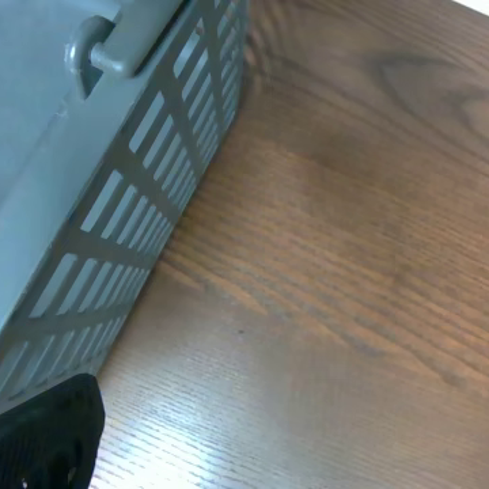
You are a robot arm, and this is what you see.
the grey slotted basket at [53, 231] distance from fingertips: 9.6 cm
